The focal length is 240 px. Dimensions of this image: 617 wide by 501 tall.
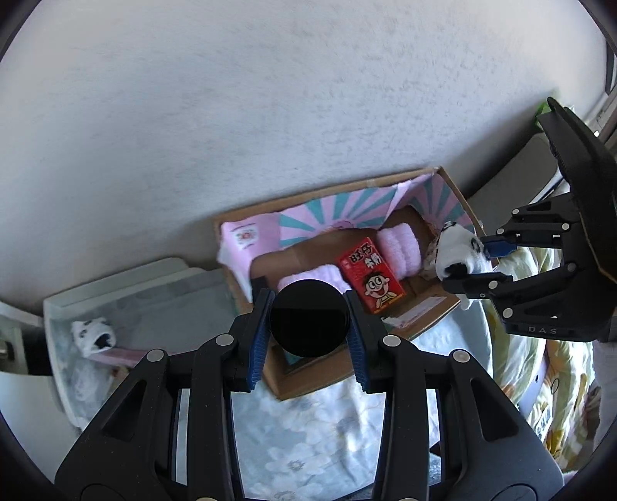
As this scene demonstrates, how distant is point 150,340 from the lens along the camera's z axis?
24.1 cm

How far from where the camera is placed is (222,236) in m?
0.21

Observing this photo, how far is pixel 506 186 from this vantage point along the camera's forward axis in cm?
31.6

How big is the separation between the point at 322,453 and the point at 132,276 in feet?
1.08

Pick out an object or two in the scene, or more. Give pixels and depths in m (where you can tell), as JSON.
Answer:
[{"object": "white tray", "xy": [58, 308]}, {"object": "pale floral cloth", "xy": [308, 432], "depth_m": 0.227}, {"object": "cardboard box", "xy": [308, 376]}, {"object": "sock", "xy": [455, 247]}, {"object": "patterned quilt", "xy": [547, 384]}, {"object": "red milk carton", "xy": [373, 274], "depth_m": 0.271}]

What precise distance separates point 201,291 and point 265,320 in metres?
0.21

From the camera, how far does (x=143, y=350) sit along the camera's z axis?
23.2 cm

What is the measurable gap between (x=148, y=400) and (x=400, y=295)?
27.0cm

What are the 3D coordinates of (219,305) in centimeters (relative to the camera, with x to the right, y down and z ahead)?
(-11.0, 6.4, 27.6)

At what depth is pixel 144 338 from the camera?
239 mm

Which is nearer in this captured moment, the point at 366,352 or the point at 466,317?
the point at 366,352

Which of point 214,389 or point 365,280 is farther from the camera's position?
point 365,280

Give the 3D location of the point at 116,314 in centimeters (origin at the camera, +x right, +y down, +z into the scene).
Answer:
(-26.4, 8.3, 24.0)

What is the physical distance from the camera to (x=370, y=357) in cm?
7.4

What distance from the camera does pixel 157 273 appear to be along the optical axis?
0.27m

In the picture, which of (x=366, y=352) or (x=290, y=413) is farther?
(x=290, y=413)

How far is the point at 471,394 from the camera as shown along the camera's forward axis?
50 mm
